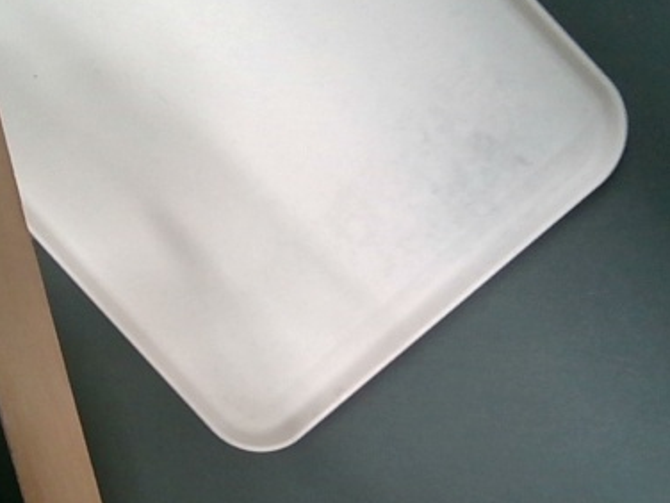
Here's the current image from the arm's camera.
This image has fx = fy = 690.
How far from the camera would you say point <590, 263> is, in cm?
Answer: 36.6cm
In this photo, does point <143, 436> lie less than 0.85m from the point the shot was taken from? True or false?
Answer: True
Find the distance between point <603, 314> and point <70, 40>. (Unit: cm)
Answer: 31.8cm
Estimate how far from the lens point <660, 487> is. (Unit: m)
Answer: 0.377m
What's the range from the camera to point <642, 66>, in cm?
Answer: 35.3cm
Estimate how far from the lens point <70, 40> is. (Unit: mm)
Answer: 365mm
